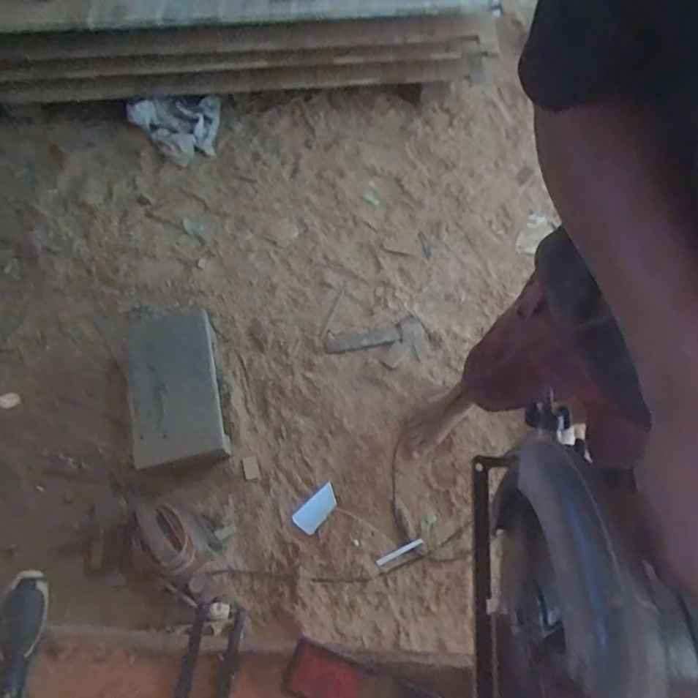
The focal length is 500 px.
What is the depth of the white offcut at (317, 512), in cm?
114.1
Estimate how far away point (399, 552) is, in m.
1.102
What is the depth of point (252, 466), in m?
1.163
